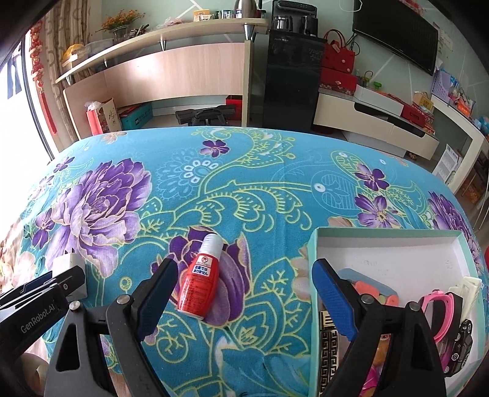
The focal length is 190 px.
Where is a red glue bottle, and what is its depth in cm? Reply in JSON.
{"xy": [200, 285], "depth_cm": 13.3}
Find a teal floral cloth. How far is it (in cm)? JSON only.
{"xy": [244, 183], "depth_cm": 22.3}
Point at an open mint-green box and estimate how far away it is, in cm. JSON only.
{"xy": [388, 234], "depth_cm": 15.3}
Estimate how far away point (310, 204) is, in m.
0.21
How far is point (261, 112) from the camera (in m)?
1.31
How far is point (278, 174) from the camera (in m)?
0.23
